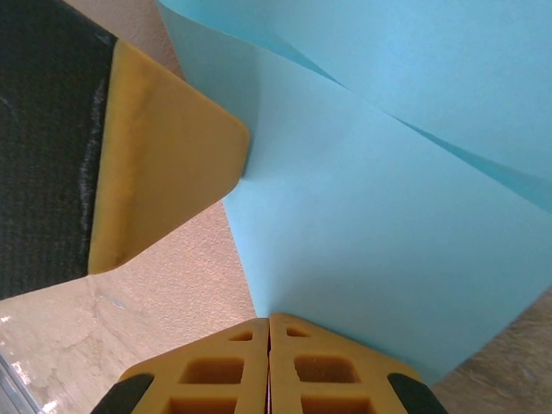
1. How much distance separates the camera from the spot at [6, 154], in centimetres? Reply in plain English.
The spot at [6, 154] is at a depth of 4 cm.
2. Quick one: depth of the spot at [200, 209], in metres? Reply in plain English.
The spot at [200, 209] is at a depth of 0.07 m.
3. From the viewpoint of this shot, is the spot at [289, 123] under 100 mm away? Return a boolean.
True
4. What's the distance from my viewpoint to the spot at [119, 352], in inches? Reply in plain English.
The distance from the camera to the spot at [119, 352] is 6 in.
